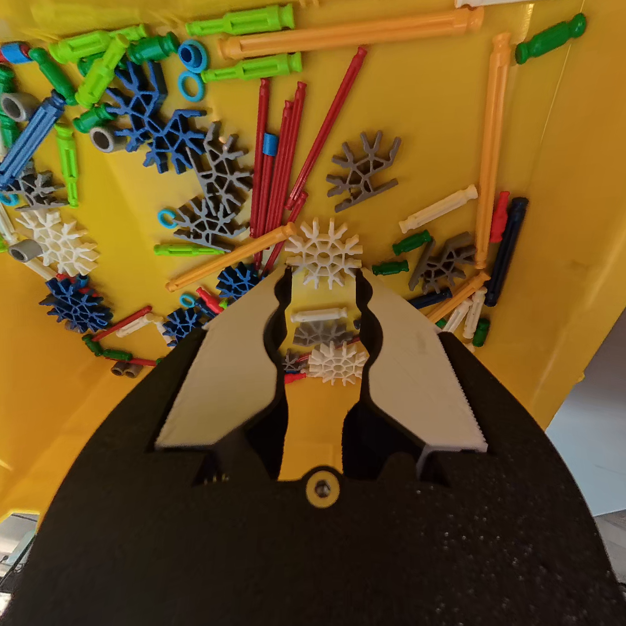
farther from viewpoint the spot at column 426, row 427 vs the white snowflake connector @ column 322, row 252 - The white snowflake connector @ column 322, row 252
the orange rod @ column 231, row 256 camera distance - 0.147 m
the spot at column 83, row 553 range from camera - 0.051 m
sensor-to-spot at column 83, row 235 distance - 0.161 m
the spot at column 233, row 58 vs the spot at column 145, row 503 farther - The spot at column 233, row 58
